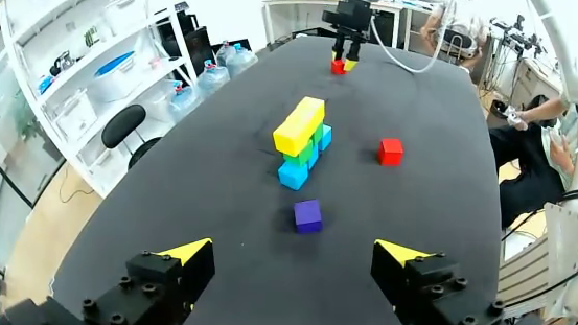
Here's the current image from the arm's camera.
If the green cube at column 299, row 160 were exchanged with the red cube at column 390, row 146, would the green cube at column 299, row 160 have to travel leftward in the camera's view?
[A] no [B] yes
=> A
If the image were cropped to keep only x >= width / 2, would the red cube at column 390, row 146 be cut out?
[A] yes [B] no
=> B
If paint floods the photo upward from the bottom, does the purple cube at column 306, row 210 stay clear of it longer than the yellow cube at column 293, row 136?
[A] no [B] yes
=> A
